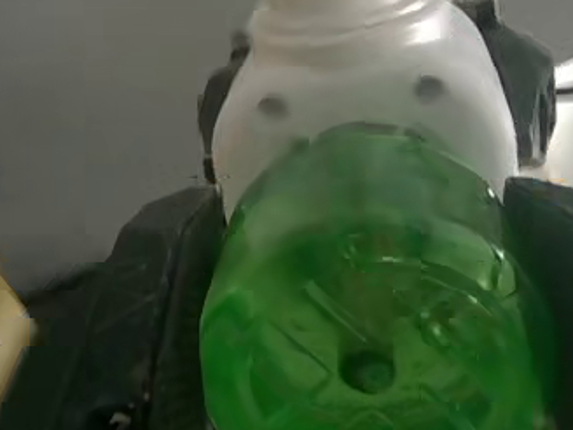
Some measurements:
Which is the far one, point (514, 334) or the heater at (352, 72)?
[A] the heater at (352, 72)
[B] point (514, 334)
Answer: [A] the heater at (352, 72)
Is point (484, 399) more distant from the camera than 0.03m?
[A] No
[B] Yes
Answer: [B] Yes
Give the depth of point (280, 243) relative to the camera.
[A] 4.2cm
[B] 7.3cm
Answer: [B] 7.3cm
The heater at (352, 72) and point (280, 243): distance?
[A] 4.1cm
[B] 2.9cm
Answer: [A] 4.1cm
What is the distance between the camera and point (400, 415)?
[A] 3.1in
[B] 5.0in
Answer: [A] 3.1in
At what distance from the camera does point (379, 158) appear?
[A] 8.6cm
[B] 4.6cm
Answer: [A] 8.6cm
